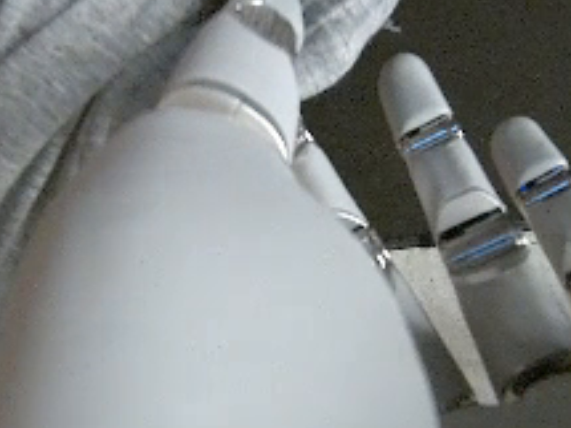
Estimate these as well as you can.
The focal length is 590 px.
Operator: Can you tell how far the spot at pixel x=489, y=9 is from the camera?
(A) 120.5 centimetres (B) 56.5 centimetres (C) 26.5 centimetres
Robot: (B)
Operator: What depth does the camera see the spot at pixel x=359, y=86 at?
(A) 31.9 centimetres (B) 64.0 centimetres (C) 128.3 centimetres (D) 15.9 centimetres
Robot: (B)
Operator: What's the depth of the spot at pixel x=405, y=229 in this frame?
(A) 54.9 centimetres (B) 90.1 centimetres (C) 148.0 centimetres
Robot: (B)
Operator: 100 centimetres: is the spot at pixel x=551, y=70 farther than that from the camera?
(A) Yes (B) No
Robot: (B)
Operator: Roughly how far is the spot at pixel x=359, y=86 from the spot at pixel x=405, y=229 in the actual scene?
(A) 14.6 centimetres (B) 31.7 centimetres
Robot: (B)
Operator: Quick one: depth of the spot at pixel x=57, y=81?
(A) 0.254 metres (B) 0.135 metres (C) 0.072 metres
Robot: (B)
